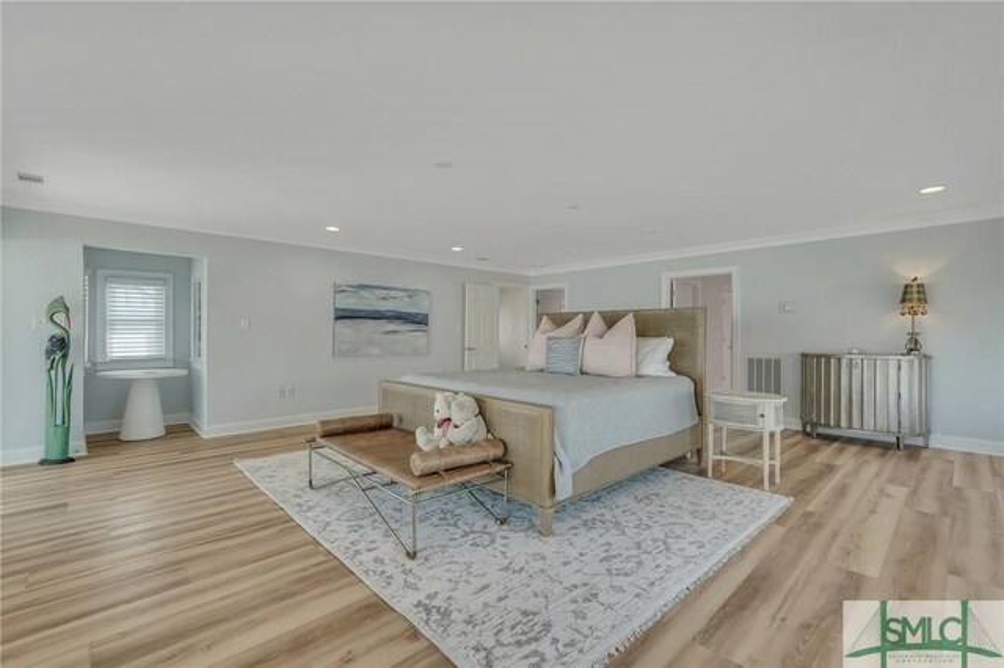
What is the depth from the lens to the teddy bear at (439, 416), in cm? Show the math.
Edge pixels: (444, 391), (426, 450)
Physical span across the view ≈ 38.2 cm
Span in the image = √((444 − 426)² + (450 − 391)²) = 62 px
Focal length ≈ 450 px
Depth = focal length × physical span / span in the image = 450 × 38.2 / 62 = 277.3 cm
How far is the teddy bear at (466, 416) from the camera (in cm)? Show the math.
Edge pixels: (461, 392), (461, 445)
Physical span across the view ≈ 31.8 cm
Span in the image = 445 − 392 = 53 px
Depth = focal length × physical span / span in the image = 450 × 31.8 / 53 = 270.0 cm
